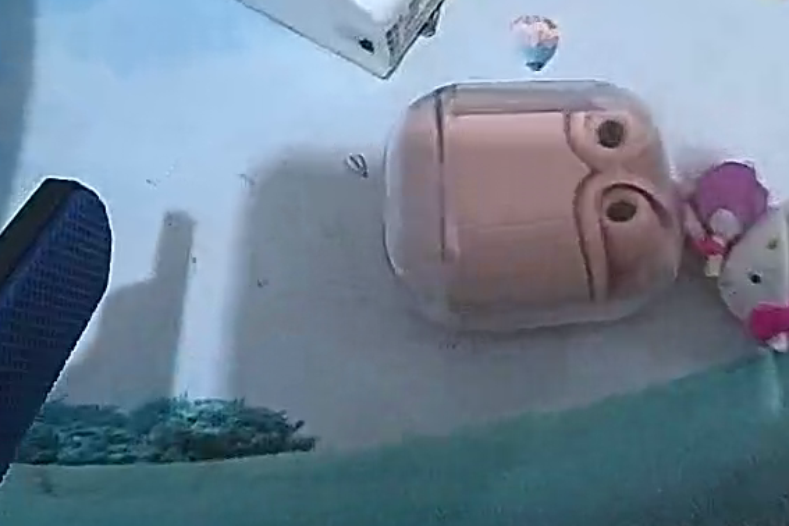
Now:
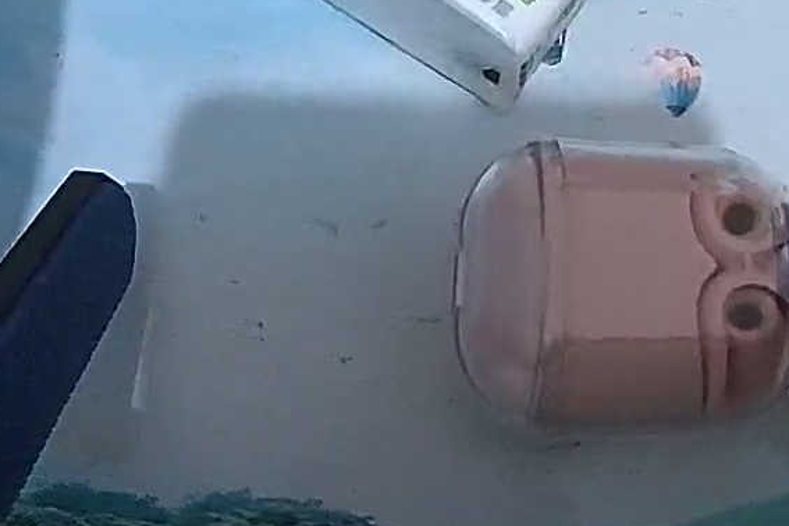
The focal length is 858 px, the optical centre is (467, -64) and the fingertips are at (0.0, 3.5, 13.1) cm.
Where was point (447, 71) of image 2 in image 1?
[332, 44]
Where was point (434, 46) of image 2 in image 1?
[321, 25]
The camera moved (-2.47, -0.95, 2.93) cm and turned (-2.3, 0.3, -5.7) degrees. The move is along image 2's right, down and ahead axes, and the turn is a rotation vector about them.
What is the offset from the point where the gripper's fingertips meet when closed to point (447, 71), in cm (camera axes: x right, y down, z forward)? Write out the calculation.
In image 1: (332, 44)
Lens distortion: small
Without the rotation = (332, 44) rotated by (2.3, -0.3, 5.7) degrees = (320, -5)
Disparity in x = 320 - 447 = -127 px
Pixels from centre = 320 - 467 = -147 px
Depth = (focal length * move right - pixels from centre * move ahead) / disparity = (858 * (-2.47) - (-147) * 2.93) / (-127) = (-2119.26 - (-430.71)) / (-127) = -1688.55 / (-127) = 13.3 cm
Right of the camera = (x - centre x) * depth / focal length = (447 - 467) * 13.3 / 858 = -0.3 cm
Down from the camera = (y - centre y) * depth / focal length = (71 - (-64)) * 13.3 / 858 = 2.1 cm
From the fingertips = (right, down, depth) - fingertips = (-0.3, 2.1, 13.3) - (0.0, 3.5, 13.1) = (-0.3, -1.4, 0.2) cm
Would closing now pinch that exact spot? maybe
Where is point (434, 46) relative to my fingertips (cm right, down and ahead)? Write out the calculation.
In image 1: (321, 25)
Lens distortion: small
Without the rotation = (321, 25) rotated by (2.3, -0.3, 5.7) degrees = (310, -25)
Disparity in x = 310 - 434 = -124 px
Pixels from centre = 310 - 467 = -157 px
Depth = (focal length * move right - pixels from centre * move ahead) / disparity = (858 * (-2.47) - (-157) * 2.93) / (-124) = (-2119.26 - (-460.01)) / (-124) = -1659.25 / (-124) = 13.4 cm
Right of the camera = (x - centre x) * depth / focal length = (434 - 467) * 13.4 / 858 = -0.5 cm
Down from the camera = (y - centre y) * depth / focal length = (46 - (-64)) * 13.4 / 858 = 1.7 cm
From the fingertips = (right, down, depth) - fingertips = (-0.5, 1.7, 13.4) - (0.0, 3.5, 13.1) = (-0.5, -1.8, 0.3) cm
Would closing now pinch that exact spot? maybe
